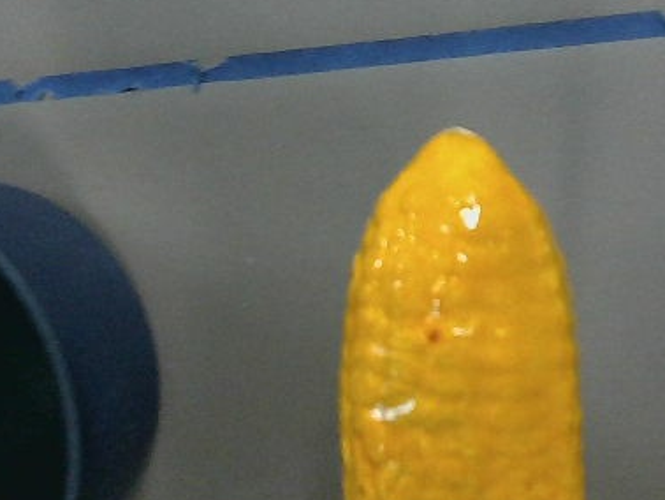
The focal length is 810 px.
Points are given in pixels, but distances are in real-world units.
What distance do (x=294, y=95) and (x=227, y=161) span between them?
1.50 inches

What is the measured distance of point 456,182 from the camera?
133mm

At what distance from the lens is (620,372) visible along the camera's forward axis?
0.31 m

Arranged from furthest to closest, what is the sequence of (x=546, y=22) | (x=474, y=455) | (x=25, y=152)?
(x=25, y=152) → (x=546, y=22) → (x=474, y=455)

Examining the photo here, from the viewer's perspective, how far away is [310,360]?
33.5cm

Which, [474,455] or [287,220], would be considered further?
[287,220]

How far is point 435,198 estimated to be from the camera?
0.436 ft

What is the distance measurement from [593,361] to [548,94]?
0.10 metres

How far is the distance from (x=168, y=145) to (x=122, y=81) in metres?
0.03

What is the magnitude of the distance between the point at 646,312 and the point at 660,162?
58mm

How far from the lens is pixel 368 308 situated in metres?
0.13

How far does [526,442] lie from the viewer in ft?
0.42

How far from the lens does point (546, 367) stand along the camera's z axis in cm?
12.9

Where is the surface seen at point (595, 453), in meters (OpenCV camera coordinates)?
(0.103, 0.079, 0.319)

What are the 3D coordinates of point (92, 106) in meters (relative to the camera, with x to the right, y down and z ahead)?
(-0.099, -0.059, 0.339)

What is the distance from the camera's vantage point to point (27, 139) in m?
0.35

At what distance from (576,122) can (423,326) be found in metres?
0.20

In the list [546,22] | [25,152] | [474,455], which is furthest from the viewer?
[25,152]

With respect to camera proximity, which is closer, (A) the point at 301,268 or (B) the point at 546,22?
(B) the point at 546,22

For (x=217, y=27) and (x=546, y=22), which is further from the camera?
(x=217, y=27)

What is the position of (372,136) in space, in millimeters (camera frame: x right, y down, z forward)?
(16, -45, 320)

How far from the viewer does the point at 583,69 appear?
11.91 inches
